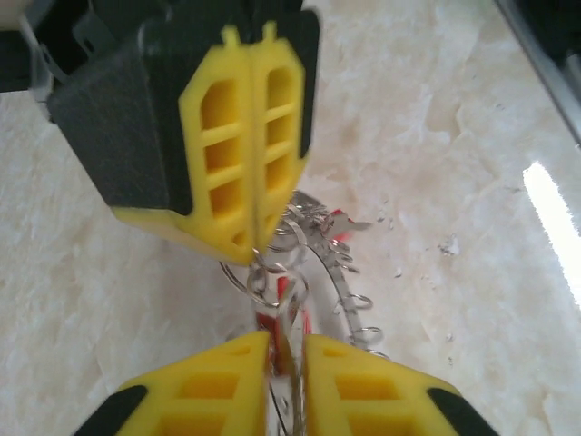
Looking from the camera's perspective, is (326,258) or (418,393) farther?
(326,258)

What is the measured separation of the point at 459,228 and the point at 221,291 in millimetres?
205

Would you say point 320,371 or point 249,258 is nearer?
point 320,371

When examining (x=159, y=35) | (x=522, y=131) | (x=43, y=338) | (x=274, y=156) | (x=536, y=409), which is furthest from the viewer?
(x=43, y=338)

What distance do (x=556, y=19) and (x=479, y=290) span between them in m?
0.22

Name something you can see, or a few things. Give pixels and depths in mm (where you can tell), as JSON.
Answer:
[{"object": "marbled worktop", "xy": [454, 136], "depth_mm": 286}, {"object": "tiny red-headed silver key", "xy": [280, 298]}]

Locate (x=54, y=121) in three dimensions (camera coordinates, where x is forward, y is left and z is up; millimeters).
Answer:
(95, 62, 27)

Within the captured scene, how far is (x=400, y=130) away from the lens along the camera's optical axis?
0.31m

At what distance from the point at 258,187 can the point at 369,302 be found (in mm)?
204

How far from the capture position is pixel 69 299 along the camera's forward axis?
0.40 meters

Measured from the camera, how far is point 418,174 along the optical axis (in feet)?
0.94

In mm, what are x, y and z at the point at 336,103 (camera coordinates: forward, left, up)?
(341, -50, 113)

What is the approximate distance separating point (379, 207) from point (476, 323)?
109mm

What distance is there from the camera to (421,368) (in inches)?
9.60

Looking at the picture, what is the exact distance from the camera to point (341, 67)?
1.154 feet

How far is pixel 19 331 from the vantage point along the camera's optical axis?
41.1 centimetres

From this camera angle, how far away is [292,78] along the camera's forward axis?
0.09 m

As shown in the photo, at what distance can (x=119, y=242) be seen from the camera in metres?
0.39
